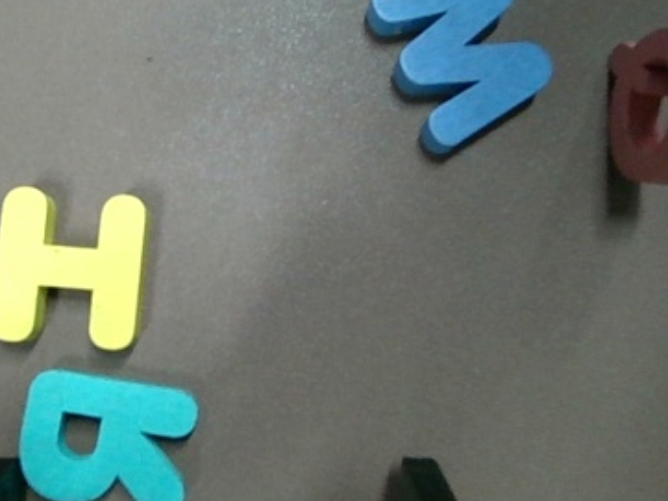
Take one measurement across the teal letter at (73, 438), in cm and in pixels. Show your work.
Real span ≈ 2.9 cm
Edges: (20, 430), (165, 454)
Span in pixels = √((165 - 20)² + (454 - 430)²) = 147 px
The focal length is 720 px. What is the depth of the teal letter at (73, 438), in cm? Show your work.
Depth = focal length × real span / span in pixels = 720 × 2.9 / 147 = 14.2 cm
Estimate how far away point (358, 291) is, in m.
0.15
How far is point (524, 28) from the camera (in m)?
0.16
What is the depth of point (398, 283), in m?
0.15
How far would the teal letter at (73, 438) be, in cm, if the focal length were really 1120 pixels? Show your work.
Depth = focal length × real span / span in pixels = 1120 × 2.9 / 147 = 22.1 cm
